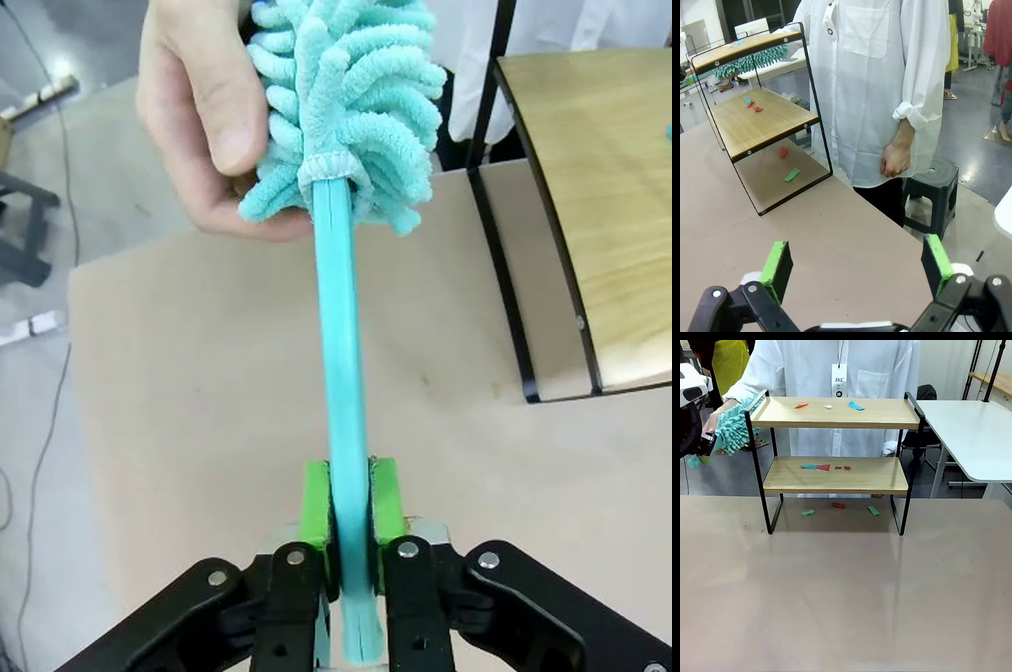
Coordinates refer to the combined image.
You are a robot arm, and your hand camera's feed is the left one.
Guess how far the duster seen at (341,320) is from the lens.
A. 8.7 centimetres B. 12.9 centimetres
B
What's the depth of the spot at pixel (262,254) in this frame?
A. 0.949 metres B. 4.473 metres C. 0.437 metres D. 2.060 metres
C
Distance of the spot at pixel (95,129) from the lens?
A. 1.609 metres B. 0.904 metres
A
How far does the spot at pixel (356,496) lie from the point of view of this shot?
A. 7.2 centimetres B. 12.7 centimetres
B
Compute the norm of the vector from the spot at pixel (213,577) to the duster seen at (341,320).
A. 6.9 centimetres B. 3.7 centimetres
A
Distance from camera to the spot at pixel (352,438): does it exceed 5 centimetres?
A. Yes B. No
A
